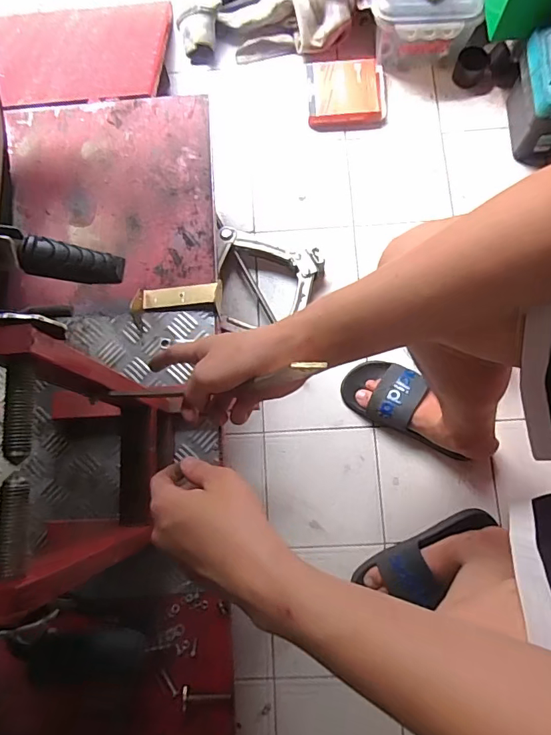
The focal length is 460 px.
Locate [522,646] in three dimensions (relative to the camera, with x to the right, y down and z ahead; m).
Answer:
(0.142, 0.160, 0.263)

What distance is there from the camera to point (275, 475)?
792 millimetres

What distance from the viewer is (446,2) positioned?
2.704 feet

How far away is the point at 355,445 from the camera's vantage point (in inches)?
31.81

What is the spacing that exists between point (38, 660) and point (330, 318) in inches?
13.80

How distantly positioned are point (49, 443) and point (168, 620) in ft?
0.97

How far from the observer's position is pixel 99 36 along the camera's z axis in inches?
35.87

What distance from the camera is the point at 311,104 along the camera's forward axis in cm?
91.6

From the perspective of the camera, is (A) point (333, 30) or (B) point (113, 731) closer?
(B) point (113, 731)

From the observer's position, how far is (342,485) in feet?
2.62

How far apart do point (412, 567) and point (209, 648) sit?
1.067 ft

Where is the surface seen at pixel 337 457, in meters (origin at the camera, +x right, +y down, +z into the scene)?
(0.108, 0.157, 0.805)

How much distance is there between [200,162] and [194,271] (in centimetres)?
18.8

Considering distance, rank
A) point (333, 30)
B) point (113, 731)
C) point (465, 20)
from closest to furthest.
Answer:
point (113, 731), point (465, 20), point (333, 30)

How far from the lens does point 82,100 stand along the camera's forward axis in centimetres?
77.0

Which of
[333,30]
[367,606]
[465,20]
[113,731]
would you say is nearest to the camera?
[367,606]

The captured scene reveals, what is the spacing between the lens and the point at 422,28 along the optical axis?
0.83m

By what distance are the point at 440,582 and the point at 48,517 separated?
57.2 cm

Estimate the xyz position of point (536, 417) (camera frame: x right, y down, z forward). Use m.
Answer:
(0.235, 0.045, 0.412)

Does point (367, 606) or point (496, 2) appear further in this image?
point (496, 2)

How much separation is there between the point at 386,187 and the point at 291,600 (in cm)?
86.5

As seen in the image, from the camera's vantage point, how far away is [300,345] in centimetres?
33.6

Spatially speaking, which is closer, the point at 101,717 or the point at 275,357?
the point at 275,357
